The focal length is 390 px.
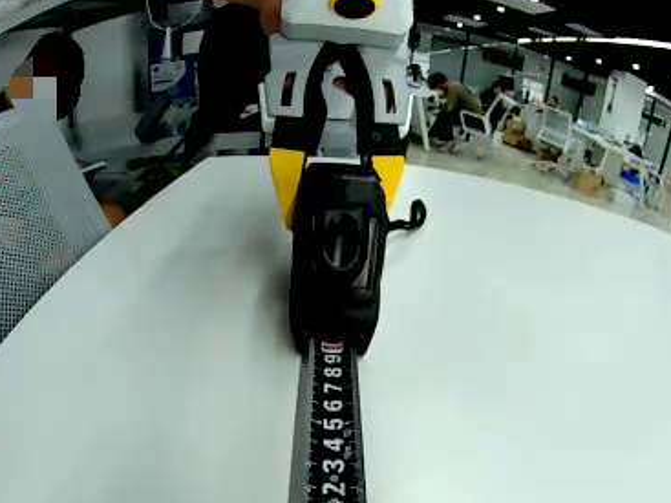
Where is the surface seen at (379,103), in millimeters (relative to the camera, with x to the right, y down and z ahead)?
(27, -94, 231)

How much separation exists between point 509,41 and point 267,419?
19.518 feet

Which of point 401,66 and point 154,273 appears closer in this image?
point 401,66

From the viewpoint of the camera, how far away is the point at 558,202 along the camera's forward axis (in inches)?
20.77

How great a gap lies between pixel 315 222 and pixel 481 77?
5.67m

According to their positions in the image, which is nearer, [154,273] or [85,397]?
[85,397]

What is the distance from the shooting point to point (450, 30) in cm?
469.0

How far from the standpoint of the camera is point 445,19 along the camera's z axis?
4633 mm

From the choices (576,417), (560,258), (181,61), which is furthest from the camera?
(181,61)

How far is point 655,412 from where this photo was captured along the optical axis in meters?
0.17

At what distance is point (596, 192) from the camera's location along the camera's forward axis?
11.003 ft

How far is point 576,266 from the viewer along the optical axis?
32.9 centimetres

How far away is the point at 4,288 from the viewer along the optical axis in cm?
21.4

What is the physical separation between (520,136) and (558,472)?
4801 mm

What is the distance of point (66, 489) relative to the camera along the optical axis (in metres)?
0.11

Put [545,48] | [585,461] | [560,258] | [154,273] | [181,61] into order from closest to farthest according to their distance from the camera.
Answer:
[585,461] → [154,273] → [560,258] → [181,61] → [545,48]

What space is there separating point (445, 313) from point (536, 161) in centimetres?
442.5

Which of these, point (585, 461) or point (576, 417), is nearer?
point (585, 461)

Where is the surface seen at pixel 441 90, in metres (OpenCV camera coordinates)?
(1.083, -1.733, 3.732)

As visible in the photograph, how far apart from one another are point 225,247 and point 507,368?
222 mm

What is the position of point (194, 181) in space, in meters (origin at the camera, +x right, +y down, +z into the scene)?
(-0.171, -0.091, 0.453)

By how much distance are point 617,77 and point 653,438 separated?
5869 millimetres

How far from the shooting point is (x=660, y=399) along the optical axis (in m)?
0.18
